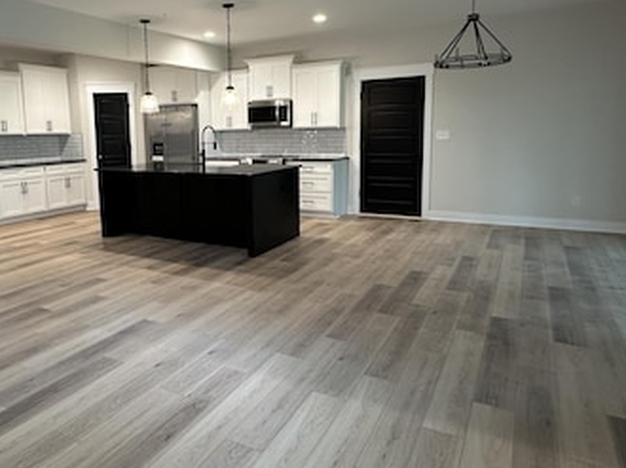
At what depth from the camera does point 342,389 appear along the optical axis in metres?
2.61

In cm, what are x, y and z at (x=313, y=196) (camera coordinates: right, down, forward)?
(-7, -60, 729)

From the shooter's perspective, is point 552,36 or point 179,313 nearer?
point 179,313

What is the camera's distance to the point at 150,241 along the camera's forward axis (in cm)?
554

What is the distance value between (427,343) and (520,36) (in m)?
4.92

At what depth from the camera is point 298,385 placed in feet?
8.58

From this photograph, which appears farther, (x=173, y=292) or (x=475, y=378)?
(x=173, y=292)

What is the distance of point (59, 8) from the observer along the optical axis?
4.92m

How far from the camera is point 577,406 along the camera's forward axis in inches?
104

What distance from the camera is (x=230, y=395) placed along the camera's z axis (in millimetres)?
2474

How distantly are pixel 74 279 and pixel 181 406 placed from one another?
7.65ft

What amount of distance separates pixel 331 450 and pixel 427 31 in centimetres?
613

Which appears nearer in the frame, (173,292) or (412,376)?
(412,376)

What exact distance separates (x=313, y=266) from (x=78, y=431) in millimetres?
2937

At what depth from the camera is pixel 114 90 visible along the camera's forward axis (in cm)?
746

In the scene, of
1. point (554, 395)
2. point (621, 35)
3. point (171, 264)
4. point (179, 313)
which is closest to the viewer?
point (554, 395)

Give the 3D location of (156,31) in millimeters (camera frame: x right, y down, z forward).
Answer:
(-2265, -2912, 6318)

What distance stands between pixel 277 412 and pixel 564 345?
1.91 metres

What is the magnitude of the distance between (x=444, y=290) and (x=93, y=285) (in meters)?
2.96

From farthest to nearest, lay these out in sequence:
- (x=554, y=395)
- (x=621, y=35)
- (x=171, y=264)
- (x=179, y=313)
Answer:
(x=621, y=35)
(x=171, y=264)
(x=179, y=313)
(x=554, y=395)

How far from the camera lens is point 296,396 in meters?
2.51

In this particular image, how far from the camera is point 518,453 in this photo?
225 centimetres

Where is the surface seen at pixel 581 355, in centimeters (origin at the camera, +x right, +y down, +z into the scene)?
(149, 68, 318)
